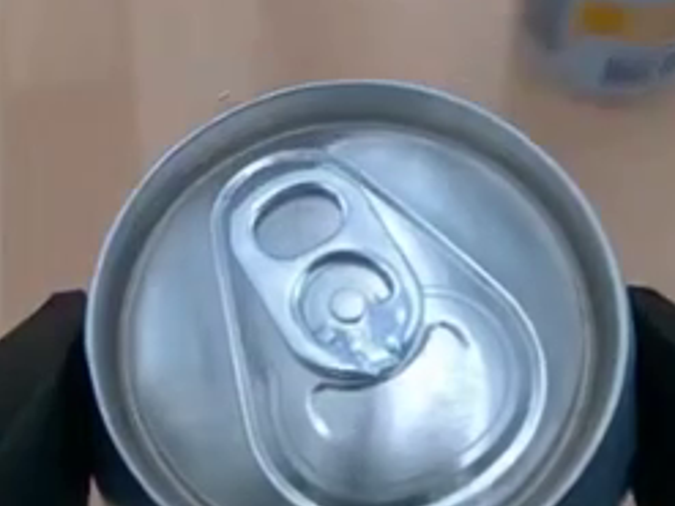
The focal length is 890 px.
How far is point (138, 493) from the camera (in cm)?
8.6
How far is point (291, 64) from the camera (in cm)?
29.6
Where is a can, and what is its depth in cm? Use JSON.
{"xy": [362, 318], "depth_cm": 9.2}
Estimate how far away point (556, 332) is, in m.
0.092
